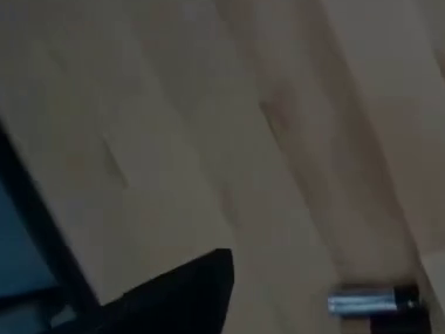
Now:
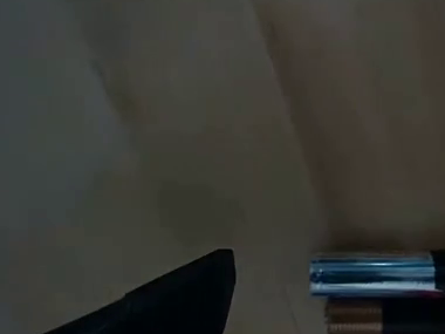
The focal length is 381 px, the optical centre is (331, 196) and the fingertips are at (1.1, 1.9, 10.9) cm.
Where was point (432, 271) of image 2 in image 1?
[393, 296]
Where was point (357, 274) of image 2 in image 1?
[354, 301]
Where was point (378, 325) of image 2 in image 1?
[369, 330]
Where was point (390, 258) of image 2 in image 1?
[372, 291]
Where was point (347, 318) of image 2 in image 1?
[352, 327]
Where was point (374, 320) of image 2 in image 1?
[366, 328]
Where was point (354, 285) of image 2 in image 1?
[353, 307]
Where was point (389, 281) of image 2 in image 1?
[371, 304]
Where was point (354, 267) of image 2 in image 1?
[352, 298]
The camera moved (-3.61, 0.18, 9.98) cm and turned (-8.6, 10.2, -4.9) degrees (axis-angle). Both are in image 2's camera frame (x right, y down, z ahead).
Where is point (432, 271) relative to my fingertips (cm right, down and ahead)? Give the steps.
Match in image 1: (393, 296)
Lens distortion: small
Corrected for the turn = (393, 296) rotated by (8.6, -10.2, 4.9) degrees = (318, 238)
Shift in x = 318 − 432 = -114 px
Pixels from centre = 318 − 331 = -13 px
Depth = (focal length × move right − pixels from centre × move ahead) / shift = (381 × (-3.61) − (-13) × 9.98) / (-114) = (-1375.41 − (-129.74)) / (-114) = -1245.67 / (-114) = 10.9 cm
Right of the camera = (x − centre x) × depth / focal length = (432 − 331) × 10.9 / 381 = 2.9 cm
Down from the camera = (y − centre y) × depth / focal length = (271 − 196) × 10.9 / 381 = 2.1 cm
Offset = (right, down, depth) − fingertips = (2.9, 2.1, 10.9) − (1.1, 1.9, 10.9) = (1.8, 0.2, 0.0) cm
If I closed now, would that point be between the fingertips? yes
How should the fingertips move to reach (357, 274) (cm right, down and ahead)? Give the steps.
Match in image 1: (354, 301)
Lens distortion: small
Corrected for the turn = (354, 301) rotated by (8.6, -10.2, 4.9) degrees = (280, 241)
Shift in x = 280 − 357 = -77 px
Pixels from centre = 280 − 331 = -51 px
Depth = (focal length × move right − pixels from centre × move ahead) / shift = (381 × (-3.61) − (-51) × 9.98) / (-77) = (-1375.41 − (-508.98)) / (-77) = -866.43 / (-77) = 11.3 cm
Right of the camera = (x − centre x) × depth / focal length = (357 − 331) × 11.3 / 381 = 0.8 cm
Down from the camera = (y − centre y) × depth / focal length = (274 − 196) × 11.3 / 381 = 2.3 cm
Offset = (right, down, depth) − fingertips = (0.8, 2.3, 11.3) − (1.1, 1.9, 10.9) = (-0.3, 0.4, 0.4) cm
If I closed now, would that point be between the fingertips? yes
